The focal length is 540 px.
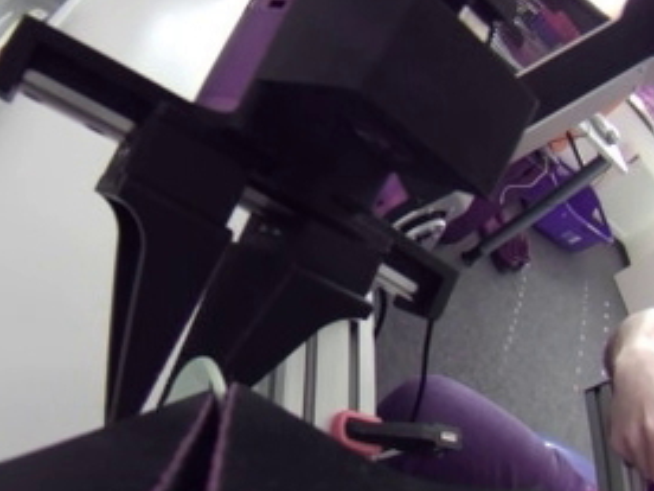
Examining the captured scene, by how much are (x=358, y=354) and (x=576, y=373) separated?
2184mm

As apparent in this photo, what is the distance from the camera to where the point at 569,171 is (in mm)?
2373

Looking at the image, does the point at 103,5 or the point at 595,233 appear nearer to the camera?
the point at 103,5

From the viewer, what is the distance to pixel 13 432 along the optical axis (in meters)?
0.26

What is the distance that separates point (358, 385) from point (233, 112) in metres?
0.31

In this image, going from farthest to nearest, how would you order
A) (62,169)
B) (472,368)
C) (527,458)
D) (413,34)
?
(472,368) → (527,458) → (62,169) → (413,34)

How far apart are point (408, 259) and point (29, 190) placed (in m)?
0.30

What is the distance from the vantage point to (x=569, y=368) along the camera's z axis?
219.7cm

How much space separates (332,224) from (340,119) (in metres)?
0.04

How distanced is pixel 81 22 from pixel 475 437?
690 mm

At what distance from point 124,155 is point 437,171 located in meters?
0.08

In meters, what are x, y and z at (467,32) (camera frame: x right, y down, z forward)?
(0.029, -0.041, 0.097)

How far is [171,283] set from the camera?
130mm

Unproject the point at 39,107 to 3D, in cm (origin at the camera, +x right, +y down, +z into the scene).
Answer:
(-23.5, -11.7, 38.9)

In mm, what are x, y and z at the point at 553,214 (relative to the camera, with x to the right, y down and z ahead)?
(1139, -156, 2524)

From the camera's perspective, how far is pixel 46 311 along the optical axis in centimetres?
31.5

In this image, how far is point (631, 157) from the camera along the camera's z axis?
2.90 metres

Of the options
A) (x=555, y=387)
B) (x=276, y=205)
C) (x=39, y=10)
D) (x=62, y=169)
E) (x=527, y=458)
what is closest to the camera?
(x=276, y=205)

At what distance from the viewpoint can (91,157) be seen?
0.40 meters

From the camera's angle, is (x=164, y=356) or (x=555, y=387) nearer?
(x=164, y=356)

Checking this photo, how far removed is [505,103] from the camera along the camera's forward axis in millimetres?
105

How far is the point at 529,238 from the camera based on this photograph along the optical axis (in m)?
2.56

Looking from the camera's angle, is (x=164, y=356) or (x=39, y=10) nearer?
(x=164, y=356)
